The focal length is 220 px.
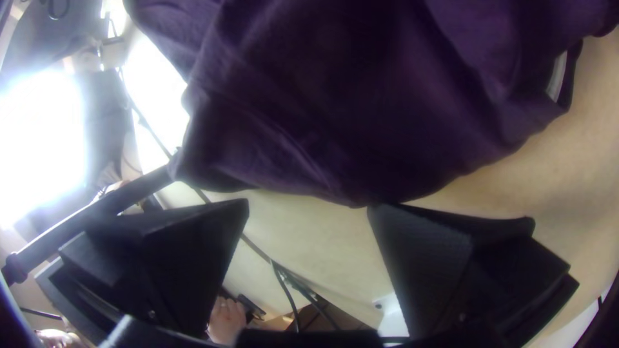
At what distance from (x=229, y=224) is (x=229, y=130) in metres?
0.06

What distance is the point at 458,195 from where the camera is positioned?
109 millimetres

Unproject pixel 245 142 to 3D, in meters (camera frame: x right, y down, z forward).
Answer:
(-0.037, -0.003, 0.126)

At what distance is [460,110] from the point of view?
8.7 centimetres

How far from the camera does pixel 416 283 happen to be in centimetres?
6.6

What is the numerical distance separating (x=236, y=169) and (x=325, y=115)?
67mm

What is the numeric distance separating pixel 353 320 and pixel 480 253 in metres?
0.26

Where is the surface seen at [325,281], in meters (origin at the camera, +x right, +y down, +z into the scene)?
(0.016, 0.144, 0.207)

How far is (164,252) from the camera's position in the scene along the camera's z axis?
0.05 m

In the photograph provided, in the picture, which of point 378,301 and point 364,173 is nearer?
point 364,173

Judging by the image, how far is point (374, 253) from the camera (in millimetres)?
157

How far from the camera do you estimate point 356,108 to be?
107mm

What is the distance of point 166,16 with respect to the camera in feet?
0.62

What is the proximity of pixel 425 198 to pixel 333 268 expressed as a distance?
0.13 metres

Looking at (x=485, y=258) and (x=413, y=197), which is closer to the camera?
(x=485, y=258)

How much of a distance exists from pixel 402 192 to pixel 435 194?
22mm

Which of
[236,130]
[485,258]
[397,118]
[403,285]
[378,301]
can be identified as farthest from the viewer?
[378,301]

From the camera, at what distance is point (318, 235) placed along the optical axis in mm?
183

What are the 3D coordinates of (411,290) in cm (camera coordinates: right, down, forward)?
(4.1, 5.7, 6.8)

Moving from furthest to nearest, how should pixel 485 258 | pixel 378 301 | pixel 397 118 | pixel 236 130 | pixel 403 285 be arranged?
pixel 378 301, pixel 236 130, pixel 397 118, pixel 403 285, pixel 485 258

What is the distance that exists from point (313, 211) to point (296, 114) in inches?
3.65

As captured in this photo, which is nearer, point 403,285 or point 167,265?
point 167,265

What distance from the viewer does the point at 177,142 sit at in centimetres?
26.7
